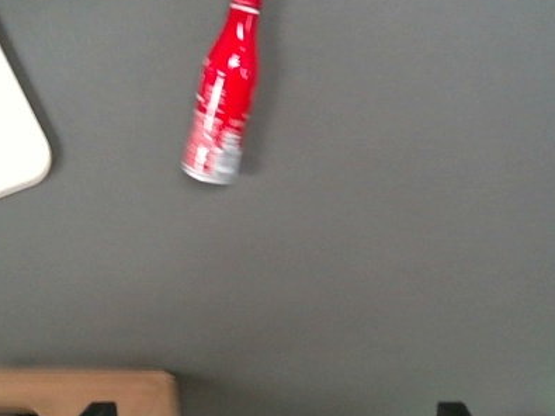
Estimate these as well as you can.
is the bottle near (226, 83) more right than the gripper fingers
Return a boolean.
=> false
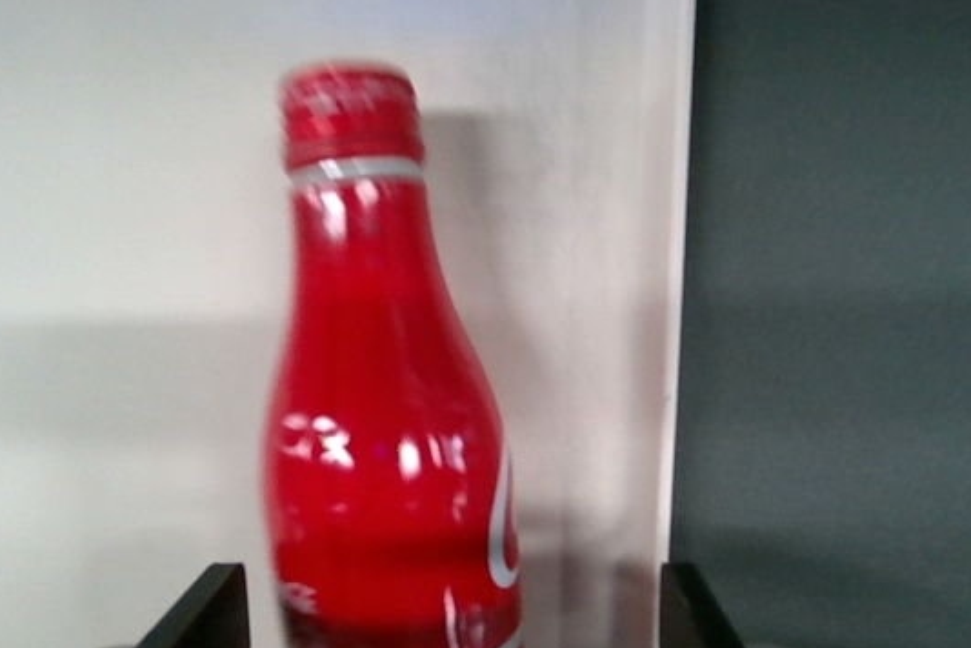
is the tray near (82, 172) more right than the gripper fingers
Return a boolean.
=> false
